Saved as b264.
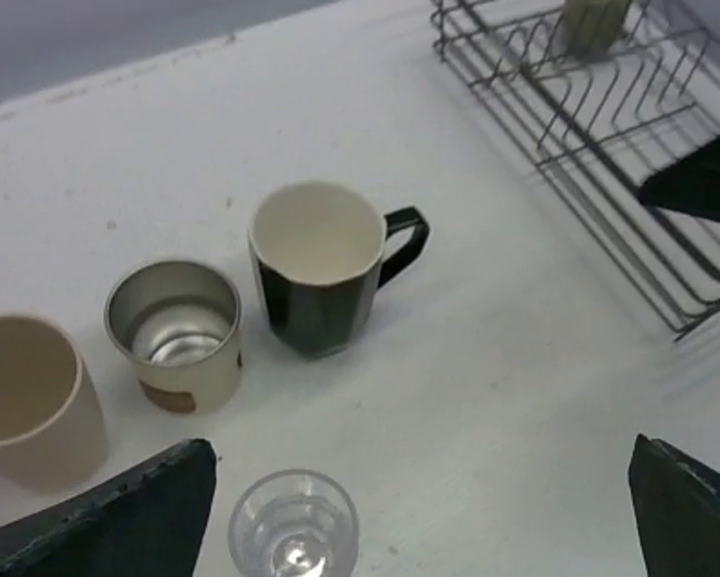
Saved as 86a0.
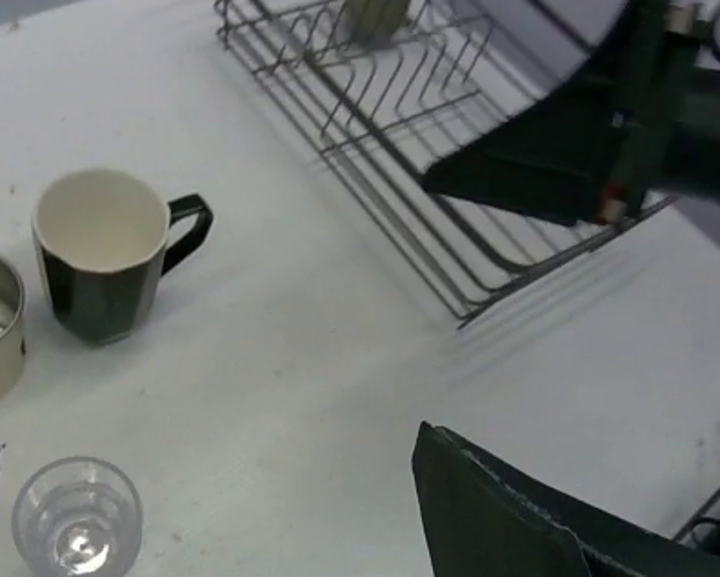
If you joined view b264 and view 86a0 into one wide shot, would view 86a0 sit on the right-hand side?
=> yes
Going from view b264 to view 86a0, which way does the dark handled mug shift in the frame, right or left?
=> left
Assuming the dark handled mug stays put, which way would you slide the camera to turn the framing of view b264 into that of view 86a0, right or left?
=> right
